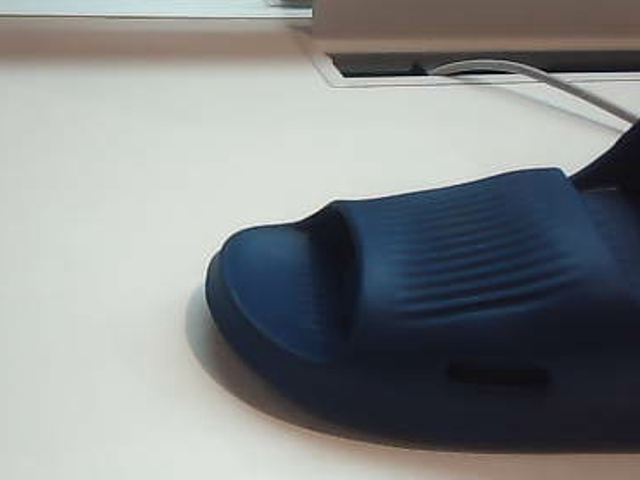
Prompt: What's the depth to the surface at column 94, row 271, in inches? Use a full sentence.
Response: From the viewpoint of this photo, the surface at column 94, row 271 is 14.0 in away.

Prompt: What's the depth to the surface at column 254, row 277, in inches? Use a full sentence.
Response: From the viewpoint of this photo, the surface at column 254, row 277 is 12.4 in away.

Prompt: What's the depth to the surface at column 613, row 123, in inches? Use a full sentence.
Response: From the viewpoint of this photo, the surface at column 613, row 123 is 22.7 in away.

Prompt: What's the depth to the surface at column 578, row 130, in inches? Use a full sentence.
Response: From the viewpoint of this photo, the surface at column 578, row 130 is 22.0 in away.

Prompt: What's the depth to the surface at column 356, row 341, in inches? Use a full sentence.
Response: From the viewpoint of this photo, the surface at column 356, row 341 is 10.9 in away.

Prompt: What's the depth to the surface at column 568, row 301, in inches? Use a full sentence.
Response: From the viewpoint of this photo, the surface at column 568, row 301 is 10.6 in away.

